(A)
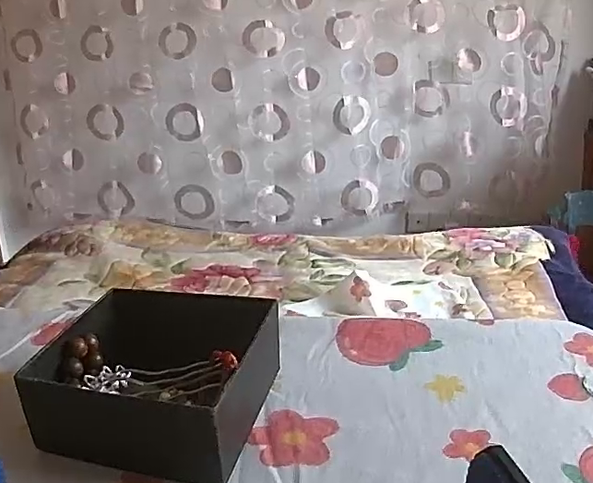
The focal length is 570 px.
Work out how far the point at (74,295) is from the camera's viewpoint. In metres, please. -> 1.15
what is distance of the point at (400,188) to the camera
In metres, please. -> 2.20
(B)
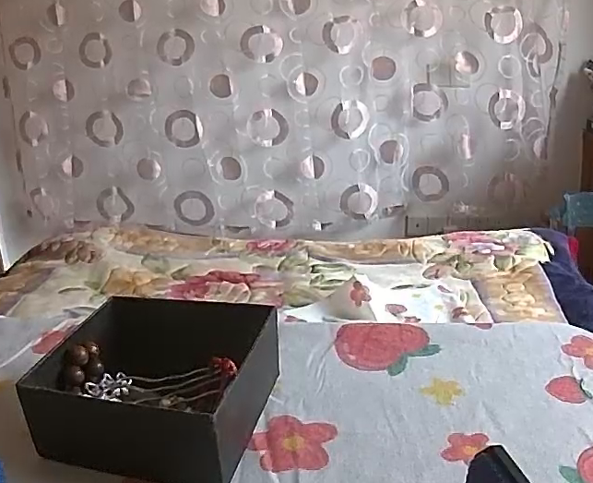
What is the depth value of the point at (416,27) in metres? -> 2.01
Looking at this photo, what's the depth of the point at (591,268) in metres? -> 1.72
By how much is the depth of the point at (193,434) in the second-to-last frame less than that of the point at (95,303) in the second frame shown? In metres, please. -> 0.90
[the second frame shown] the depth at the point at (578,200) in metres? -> 1.73
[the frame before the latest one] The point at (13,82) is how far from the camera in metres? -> 2.11
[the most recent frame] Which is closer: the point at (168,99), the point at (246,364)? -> point at (246,364)
